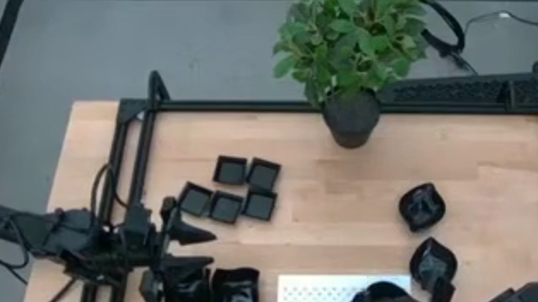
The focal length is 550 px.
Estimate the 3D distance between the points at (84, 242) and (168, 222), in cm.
14.3
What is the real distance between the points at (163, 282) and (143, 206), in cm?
11.9
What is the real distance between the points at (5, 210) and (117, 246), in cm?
20.9
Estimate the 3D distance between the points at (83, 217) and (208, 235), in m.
0.19
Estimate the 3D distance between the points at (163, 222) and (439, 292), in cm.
45.9
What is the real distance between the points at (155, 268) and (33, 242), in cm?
20.7
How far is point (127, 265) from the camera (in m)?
0.85
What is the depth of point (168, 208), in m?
0.88
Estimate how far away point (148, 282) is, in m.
0.80
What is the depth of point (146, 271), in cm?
80.7
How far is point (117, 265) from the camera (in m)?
0.85
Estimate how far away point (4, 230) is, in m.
0.87
